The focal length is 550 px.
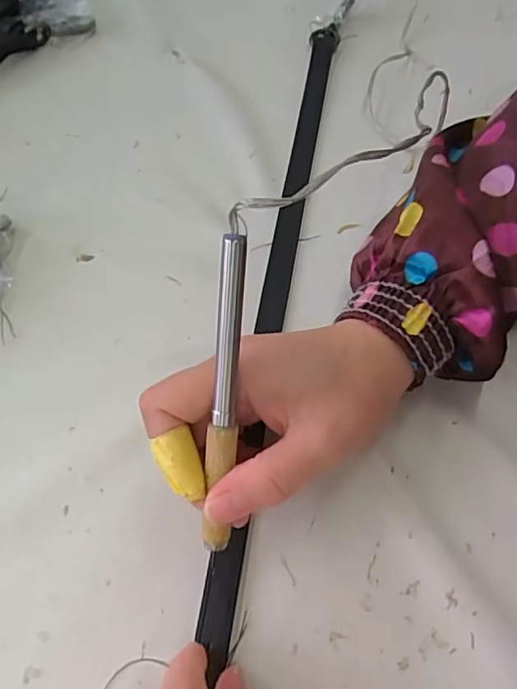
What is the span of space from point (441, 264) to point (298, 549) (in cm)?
14.5

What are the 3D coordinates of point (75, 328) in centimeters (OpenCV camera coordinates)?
(-10.3, -0.8, 31.9)

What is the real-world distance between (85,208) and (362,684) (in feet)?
1.02

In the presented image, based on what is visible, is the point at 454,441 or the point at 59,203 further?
the point at 59,203

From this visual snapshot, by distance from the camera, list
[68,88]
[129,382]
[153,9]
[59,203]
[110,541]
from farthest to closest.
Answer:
[153,9] > [68,88] > [59,203] > [129,382] > [110,541]

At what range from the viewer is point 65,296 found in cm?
33.1

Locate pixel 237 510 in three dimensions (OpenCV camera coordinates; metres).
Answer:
(-0.008, 0.064, 0.209)

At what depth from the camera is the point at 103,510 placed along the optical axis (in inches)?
10.55

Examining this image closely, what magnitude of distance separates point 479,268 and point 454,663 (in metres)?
0.17

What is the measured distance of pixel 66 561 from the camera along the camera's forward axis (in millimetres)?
257

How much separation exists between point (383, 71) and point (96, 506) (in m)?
0.34

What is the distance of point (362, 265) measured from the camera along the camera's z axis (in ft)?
0.94

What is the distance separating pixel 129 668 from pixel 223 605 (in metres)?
0.05

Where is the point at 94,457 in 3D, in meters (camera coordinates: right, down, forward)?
(-0.081, 0.057, 0.280)

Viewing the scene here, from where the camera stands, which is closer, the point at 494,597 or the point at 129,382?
the point at 494,597

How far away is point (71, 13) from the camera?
438mm

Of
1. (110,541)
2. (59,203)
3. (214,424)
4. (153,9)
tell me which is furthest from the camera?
(153,9)

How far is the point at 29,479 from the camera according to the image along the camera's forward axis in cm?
27.6

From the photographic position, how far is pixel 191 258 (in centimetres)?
33.9

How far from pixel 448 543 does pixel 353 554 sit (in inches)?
1.74

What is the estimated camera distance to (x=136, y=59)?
435 mm

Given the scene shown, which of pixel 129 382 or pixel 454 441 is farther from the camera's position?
pixel 129 382

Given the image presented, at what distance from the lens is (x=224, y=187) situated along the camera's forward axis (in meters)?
0.36
